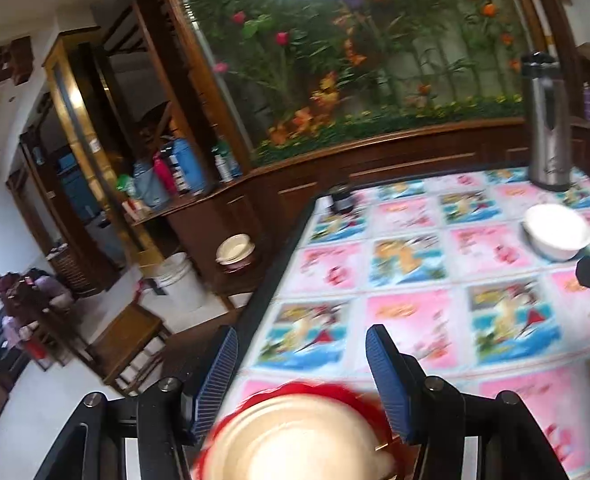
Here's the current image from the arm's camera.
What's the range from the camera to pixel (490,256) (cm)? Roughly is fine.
35 cm
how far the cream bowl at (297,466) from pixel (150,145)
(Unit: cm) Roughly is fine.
232 cm
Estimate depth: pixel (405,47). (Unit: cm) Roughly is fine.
101 cm
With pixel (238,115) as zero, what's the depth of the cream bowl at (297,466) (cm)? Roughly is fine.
-127 cm
